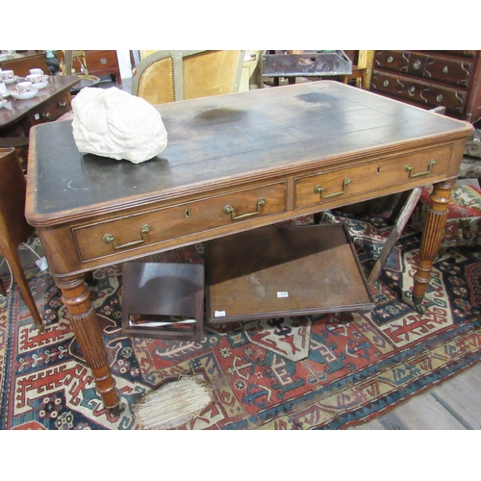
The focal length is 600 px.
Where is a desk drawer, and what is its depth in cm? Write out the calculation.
Pixel: (178, 220)
Opposite edges: (76, 243), (284, 195)
Apparent size = sqrt((284 - 76)^2 + (243 - 195)^2) = 213 px
Physical size: about 62.1 cm
Distance = focal length * physical size / apparent size = 600 * 62.1 / 213 = 174.9 cm
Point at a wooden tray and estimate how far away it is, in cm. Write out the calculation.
Pixel: (284, 274)
Opposite edges: (207, 278), (361, 270)
Apparent size = sqrt((361 - 207)^2 + (278 - 270)^2) = 154 px
Physical size: about 61.3 cm
Distance = focal length * physical size / apparent size = 600 * 61.3 / 154 = 238.8 cm
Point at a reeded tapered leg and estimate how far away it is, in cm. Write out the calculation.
Pixel: (89, 337)
Opposite edges: (68, 277), (115, 413)
Apparent size = sqrt((115 - 68)^2 + (413 - 277)^2) = 144 px
Physical size: about 43.6 cm
Distance = focal length * physical size / apparent size = 600 * 43.6 / 144 = 181.7 cm
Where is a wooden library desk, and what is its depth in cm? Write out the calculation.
Pixel: (230, 181)
Opposite edges: (37, 231), (465, 123)
Apparent size = sqrt((465 - 37)^2 + (231 - 123)^2) = 441 px
Physical size: about 136.4 cm
Distance = focal length * physical size / apparent size = 600 * 136.4 / 441 = 185.6 cm
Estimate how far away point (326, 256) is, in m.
2.471
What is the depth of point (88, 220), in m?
1.641
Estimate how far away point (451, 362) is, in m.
2.199
